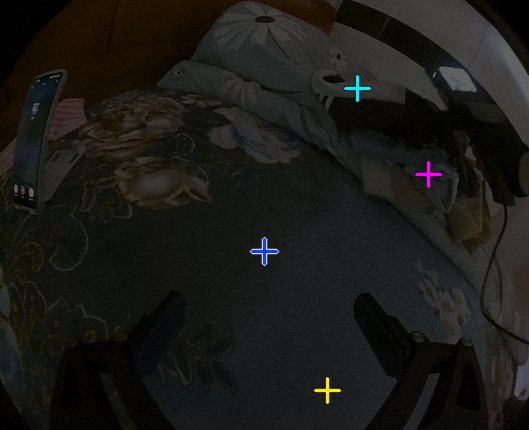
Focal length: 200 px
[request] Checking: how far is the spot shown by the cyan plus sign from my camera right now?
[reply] about 28.1cm
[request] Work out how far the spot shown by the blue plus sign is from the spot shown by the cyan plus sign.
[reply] about 34.1cm
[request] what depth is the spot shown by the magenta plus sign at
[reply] about 28.2cm
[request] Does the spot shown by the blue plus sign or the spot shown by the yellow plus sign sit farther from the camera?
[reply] the spot shown by the blue plus sign
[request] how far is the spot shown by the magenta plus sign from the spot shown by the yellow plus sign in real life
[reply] about 38.4cm
